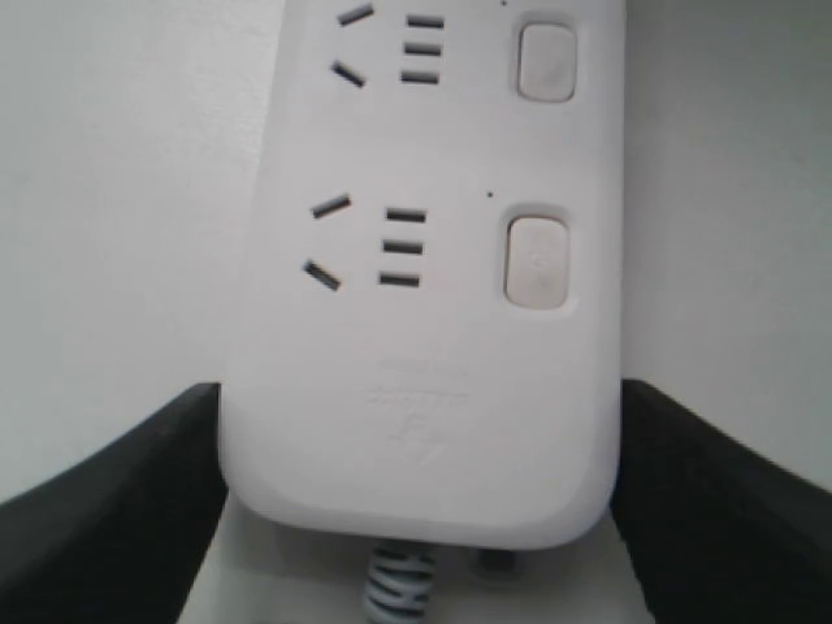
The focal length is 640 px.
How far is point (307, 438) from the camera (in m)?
0.108
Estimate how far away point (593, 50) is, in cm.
13.1
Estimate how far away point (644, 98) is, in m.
0.158
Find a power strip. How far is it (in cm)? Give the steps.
Location: (423, 389)
Edge pixels: (244, 269), (618, 275)
Size in the image = sqrt((618 - 244)^2 + (275 - 269)^2) = 374 px
True size ≈ 6.9 cm
Depth = focal length * true size / size in the image = 640 * 6.9 / 374 = 11.8 cm
